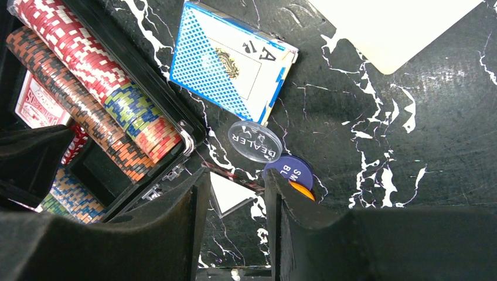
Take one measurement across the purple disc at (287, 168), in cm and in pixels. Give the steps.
Physical span ~ 4.1 cm
Edge pixels: (270, 162), (313, 177)
Apparent span = sqrt((313 - 270)**2 + (177 - 162)**2) = 46 px
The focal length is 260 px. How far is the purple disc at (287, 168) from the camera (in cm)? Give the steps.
Depth = focal length * physical span / apparent span = 260 * 4.1 / 46 = 23.2 cm
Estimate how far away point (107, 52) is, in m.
0.21
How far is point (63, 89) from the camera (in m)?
0.24
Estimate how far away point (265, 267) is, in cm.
30.9
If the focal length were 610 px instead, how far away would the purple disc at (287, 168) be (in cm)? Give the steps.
Depth = focal length * physical span / apparent span = 610 * 4.1 / 46 = 54.4 cm
